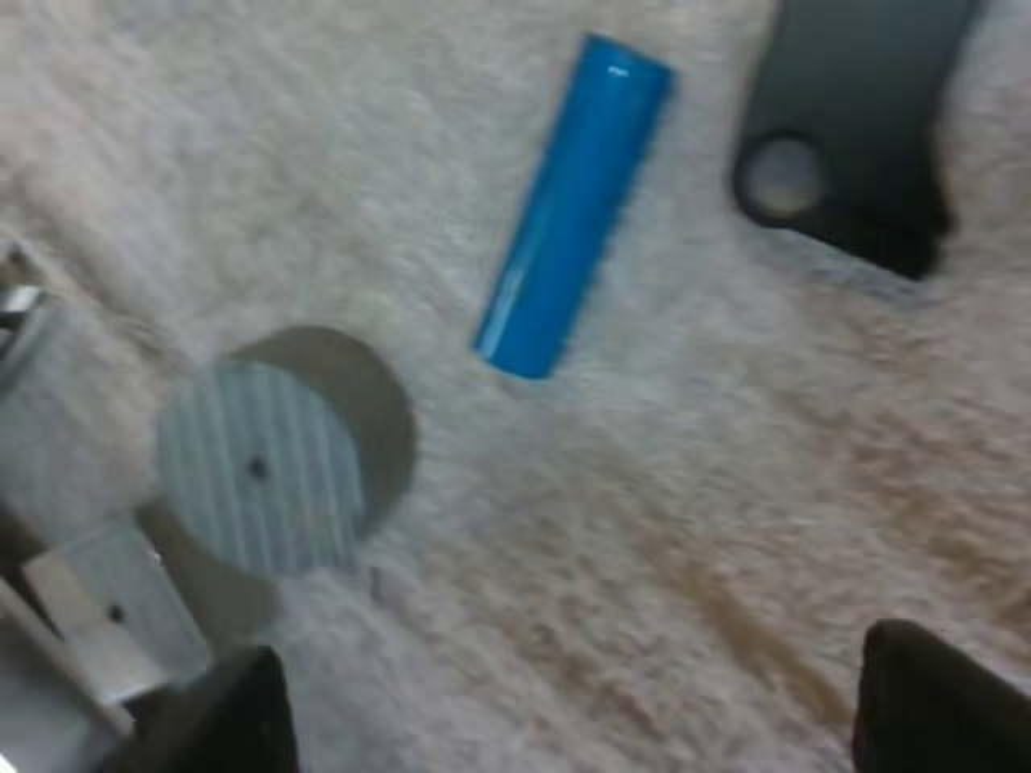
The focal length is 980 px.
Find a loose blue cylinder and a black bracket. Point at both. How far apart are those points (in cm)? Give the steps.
Loose blue cylinder: at (572, 206), depth ~ 18.4 cm
Black bracket: at (854, 129), depth ~ 16.8 cm
Gap in the image plane ~ 4.8 cm
Depth gap = 18.4 - 16.8 = 1.6 cm
Distance = sqrt(gap in the image plane**2 + depth gap**2) = sqrt(4.8**2 + 1.6**2) = 5.1 cm
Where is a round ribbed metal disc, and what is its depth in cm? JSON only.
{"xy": [264, 467], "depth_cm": 20.6}
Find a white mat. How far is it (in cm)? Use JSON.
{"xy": [725, 467], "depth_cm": 20.4}
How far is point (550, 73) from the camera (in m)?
0.193
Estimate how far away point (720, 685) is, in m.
0.218
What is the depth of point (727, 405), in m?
0.200
